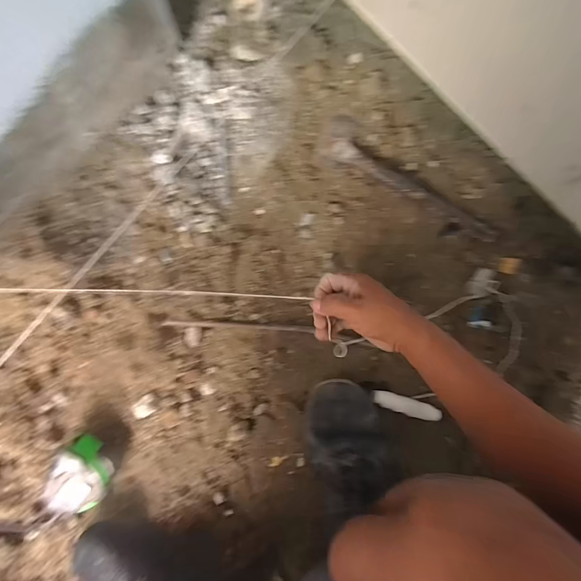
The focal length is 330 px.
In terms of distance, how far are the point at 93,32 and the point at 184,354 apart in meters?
0.373

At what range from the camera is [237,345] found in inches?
18.74

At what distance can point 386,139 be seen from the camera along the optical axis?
1.531ft

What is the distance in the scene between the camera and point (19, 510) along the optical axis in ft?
1.508

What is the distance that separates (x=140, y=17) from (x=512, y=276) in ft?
1.895

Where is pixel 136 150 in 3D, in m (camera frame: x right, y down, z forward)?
(-0.208, -0.189, 0.447)

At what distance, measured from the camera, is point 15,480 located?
0.466 m

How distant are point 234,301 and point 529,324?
43.2 cm

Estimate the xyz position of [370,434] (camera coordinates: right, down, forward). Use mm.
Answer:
(107, 192, 442)

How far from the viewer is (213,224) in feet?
1.518

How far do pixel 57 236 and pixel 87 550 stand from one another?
1.366ft

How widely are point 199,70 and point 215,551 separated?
0.673 metres

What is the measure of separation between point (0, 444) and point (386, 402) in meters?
0.536

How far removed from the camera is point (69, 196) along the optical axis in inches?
17.48

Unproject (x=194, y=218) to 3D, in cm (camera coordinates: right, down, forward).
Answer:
(-13.4, -10.0, 45.9)

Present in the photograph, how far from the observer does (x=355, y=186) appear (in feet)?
1.558

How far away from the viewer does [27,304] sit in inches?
17.84

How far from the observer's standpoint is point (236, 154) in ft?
1.515
